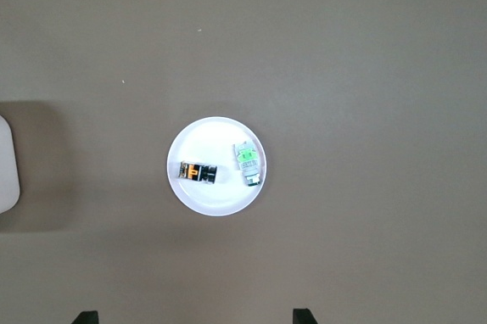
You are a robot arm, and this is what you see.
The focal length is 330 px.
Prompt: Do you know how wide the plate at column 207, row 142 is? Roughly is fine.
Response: 7 in

